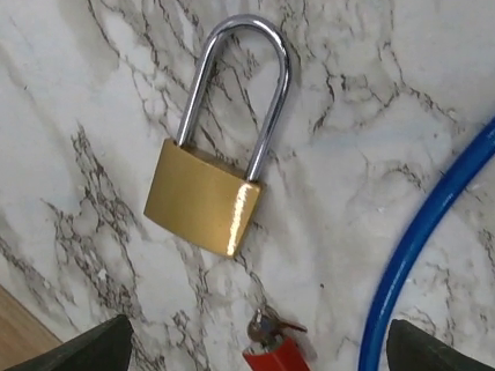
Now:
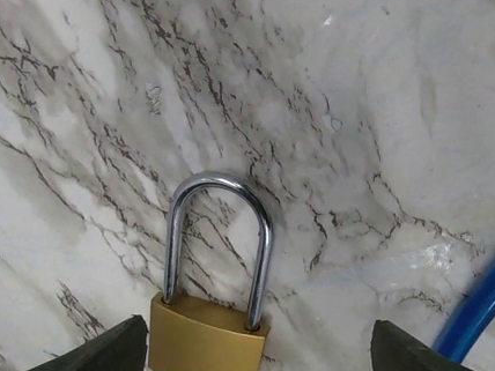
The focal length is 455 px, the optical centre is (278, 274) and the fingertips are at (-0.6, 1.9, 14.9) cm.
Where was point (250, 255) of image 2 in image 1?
[263, 110]
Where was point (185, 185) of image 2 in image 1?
[223, 24]
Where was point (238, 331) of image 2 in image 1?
[239, 178]
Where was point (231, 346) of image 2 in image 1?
[229, 193]
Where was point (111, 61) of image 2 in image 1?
out of view
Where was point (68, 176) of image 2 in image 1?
[116, 10]
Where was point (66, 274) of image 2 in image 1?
[86, 114]
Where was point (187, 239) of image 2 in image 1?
[210, 89]
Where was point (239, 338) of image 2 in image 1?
[238, 185]
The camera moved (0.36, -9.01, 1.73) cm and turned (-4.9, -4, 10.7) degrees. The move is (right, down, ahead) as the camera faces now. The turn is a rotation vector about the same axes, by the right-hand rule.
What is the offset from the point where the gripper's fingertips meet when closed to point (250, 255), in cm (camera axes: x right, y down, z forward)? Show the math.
Match in image 1: (263, 110)
Lens distortion: small
With the camera's turn undone = (263, 110) rotated by (4.9, 4, -10.7) degrees = (260, 68)
Shift in y = 68 - 255 = -187 px
Pixels from centre = 68 - 274 = -206 px
Depth = (focal length · move down - pixels from centre · move ahead) / shift = (455 · (-9.01) - (-206) · 1.73) / (-187) = (-4099.55 - (-356.38)) / (-187) = -3743.17 / (-187) = 20.0 cm
Right of the camera = (x - centre x) · depth / focal length = (250 - 278) · 20.0 / 455 = -1.2 cm
Down from the camera = (y - centre y) · depth / focal length = (255 - 274) · 20.0 / 455 = -0.8 cm
From the fingertips = (right, down, depth) - fingertips = (-1.2, -0.8, 20.0) - (-0.6, 1.9, 14.9) = (-0.6, -2.7, 5.1) cm
Between the fingers? no
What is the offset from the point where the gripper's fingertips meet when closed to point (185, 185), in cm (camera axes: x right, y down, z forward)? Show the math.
Match in image 1: (223, 24)
Lens distortion: small
With the camera's turn undone = (223, 24) rotated by (4.9, 4, -10.7) degrees = (202, -14)
Shift in y = -14 - 185 = -199 px
Pixels from centre = -14 - 274 = -288 px
Depth = (focal length · move down - pixels from centre · move ahead) / shift = (455 · (-9.01) - (-288) · 1.73) / (-199) = (-4099.55 - (-498.24)) / (-199) = -3601.31 / (-199) = 18.1 cm
Right of the camera = (x - centre x) · depth / focal length = (185 - 278) · 18.1 / 455 = -3.7 cm
Down from the camera = (y - centre y) · depth / focal length = (185 - 274) · 18.1 / 455 = -3.5 cm
From the fingertips = (right, down, depth) - fingertips = (-3.7, -3.5, 18.1) - (-0.6, 1.9, 14.9) = (-3.1, -5.4, 3.2) cm
Between the fingers? no
